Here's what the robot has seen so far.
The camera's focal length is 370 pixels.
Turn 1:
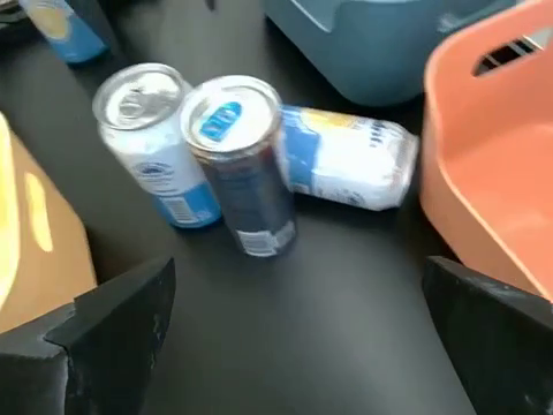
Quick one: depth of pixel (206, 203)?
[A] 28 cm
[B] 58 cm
A
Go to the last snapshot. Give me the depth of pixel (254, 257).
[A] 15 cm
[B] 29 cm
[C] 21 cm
B
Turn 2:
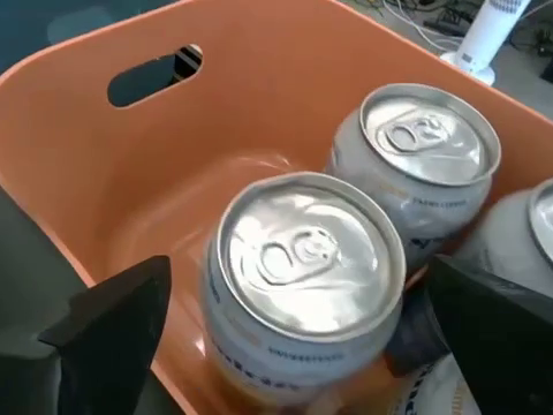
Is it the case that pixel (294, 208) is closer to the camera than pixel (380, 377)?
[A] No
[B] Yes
B
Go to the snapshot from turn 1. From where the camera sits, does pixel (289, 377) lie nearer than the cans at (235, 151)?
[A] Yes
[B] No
B
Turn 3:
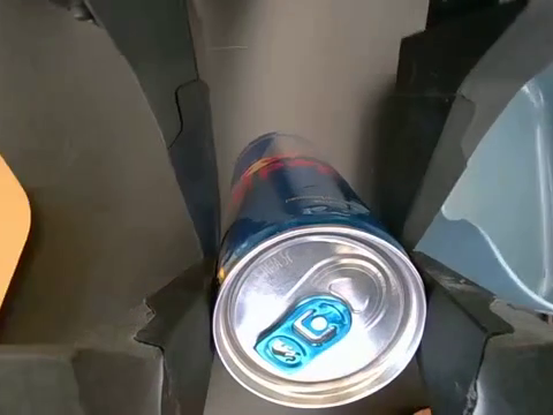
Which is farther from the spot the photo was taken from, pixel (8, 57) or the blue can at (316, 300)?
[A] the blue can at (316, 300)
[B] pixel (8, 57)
B
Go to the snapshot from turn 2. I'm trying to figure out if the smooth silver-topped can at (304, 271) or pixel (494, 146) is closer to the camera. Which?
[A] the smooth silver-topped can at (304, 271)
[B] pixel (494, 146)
A
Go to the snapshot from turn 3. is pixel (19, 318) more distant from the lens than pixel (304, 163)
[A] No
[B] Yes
B
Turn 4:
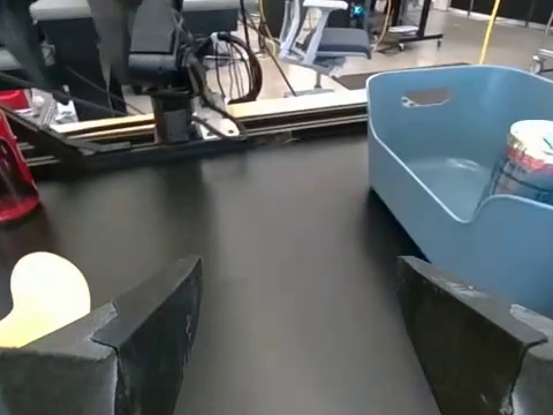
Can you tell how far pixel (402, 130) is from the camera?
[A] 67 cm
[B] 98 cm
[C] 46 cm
C
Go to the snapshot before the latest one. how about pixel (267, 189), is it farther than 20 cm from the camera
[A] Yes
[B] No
B
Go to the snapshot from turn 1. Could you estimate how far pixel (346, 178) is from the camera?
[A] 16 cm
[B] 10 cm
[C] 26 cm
C
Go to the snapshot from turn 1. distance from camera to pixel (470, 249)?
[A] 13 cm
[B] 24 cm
B
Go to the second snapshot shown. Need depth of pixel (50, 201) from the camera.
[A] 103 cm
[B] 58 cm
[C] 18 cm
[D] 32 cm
C
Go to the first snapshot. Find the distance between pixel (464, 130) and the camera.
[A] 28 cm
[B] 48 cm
A
